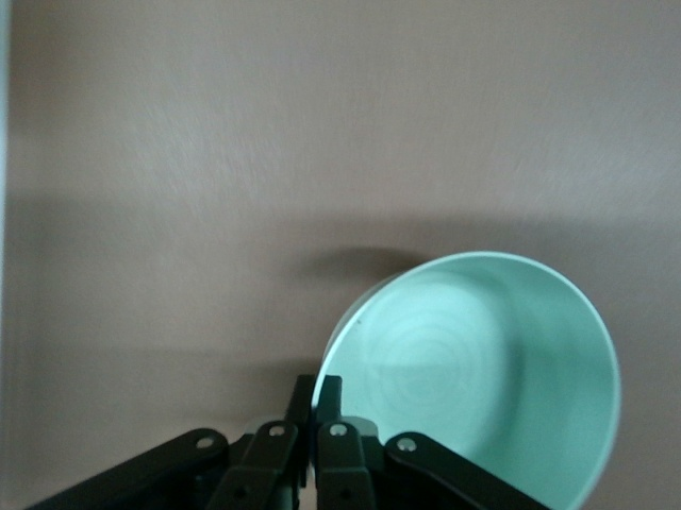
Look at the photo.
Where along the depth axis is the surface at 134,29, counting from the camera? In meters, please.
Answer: 0.172 m
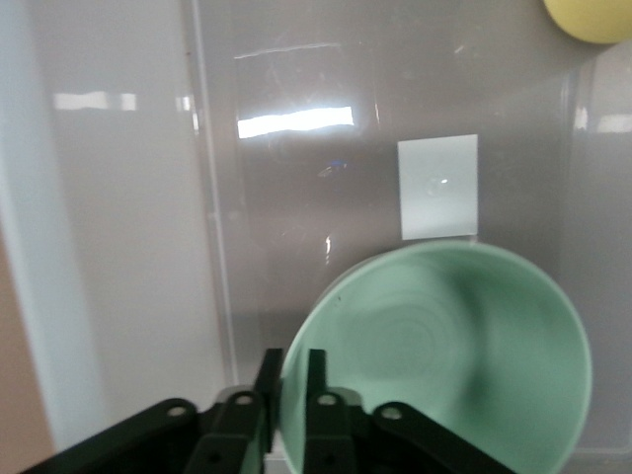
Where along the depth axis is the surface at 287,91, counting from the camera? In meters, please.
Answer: 0.171 m
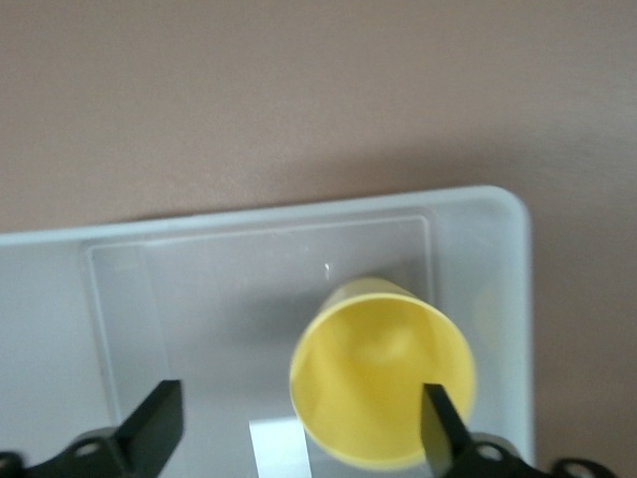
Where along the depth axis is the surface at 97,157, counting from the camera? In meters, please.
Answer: 0.254 m
